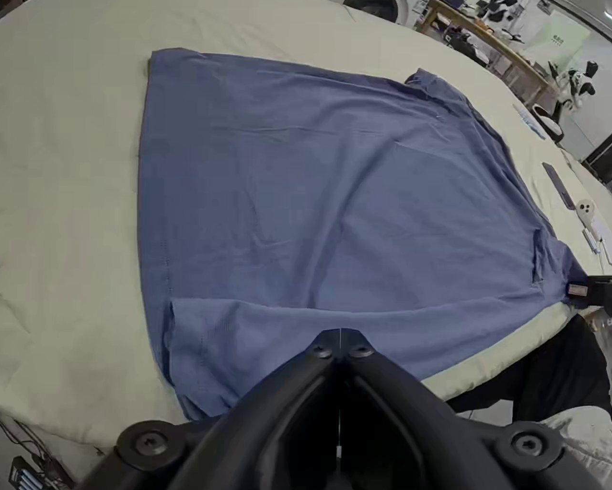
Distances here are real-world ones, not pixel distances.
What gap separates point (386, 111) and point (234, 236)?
1.069ft

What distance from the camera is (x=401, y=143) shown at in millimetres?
356

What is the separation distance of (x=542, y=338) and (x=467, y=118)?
0.45 meters

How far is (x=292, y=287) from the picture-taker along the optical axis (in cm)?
20.9

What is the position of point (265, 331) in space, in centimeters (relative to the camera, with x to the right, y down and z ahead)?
(-2.8, 6.0, 18.4)

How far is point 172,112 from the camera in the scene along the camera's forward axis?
244 mm

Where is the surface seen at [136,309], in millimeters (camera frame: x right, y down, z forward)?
(-114, 46, 161)

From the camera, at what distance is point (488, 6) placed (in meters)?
2.63

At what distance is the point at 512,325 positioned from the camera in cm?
27.0

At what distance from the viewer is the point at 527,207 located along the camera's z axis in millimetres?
409

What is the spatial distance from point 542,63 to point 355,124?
5650mm

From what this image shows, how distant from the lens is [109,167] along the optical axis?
0.19 meters

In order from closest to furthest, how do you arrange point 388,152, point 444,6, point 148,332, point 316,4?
point 148,332, point 388,152, point 316,4, point 444,6

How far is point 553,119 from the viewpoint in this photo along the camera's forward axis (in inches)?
105.58

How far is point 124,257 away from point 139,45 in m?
0.33

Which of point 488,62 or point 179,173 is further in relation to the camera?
point 488,62

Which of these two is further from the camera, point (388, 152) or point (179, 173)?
point (388, 152)

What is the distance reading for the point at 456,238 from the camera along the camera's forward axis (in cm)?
30.2

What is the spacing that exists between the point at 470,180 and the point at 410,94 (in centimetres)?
19.7

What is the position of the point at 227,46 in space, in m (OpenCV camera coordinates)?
(-0.132, -0.303, 0.340)

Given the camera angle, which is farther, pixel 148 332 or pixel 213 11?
pixel 213 11

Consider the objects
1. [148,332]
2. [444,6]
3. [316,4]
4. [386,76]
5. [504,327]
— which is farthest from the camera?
[444,6]

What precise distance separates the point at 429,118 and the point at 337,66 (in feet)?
0.64
